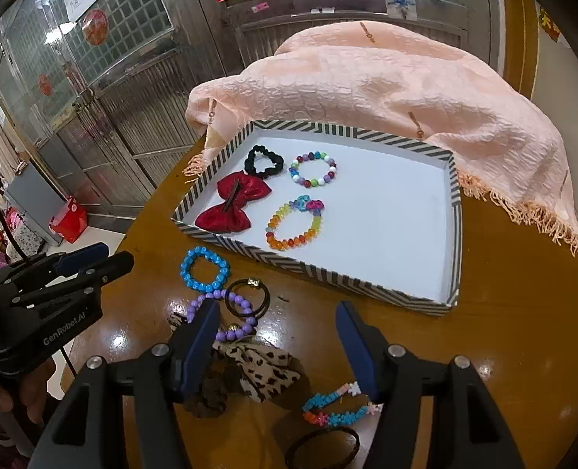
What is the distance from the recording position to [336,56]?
35.4 centimetres

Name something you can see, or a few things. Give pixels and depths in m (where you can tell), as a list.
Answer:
- striped tray (454,226): 0.213 m
- blue bracelet (204,269)

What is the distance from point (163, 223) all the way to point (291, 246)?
8.28 inches

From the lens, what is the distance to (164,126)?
0.842 m

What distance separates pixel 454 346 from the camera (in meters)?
0.167

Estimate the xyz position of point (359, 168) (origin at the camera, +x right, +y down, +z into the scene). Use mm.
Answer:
(99, -92, 312)

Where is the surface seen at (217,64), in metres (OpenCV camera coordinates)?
(-0.213, -0.536, 0.574)

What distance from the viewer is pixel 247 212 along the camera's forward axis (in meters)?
0.301

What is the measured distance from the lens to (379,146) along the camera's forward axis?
1.036ft

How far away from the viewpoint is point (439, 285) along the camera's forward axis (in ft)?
0.670

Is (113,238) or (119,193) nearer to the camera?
(119,193)

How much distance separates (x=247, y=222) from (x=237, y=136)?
0.538 feet

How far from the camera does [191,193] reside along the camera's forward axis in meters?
0.298

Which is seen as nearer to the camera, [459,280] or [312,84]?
[459,280]

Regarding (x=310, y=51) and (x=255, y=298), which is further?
(x=310, y=51)

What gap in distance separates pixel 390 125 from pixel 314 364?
341 mm

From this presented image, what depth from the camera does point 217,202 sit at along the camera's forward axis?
323 millimetres

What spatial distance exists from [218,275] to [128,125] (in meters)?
1.080
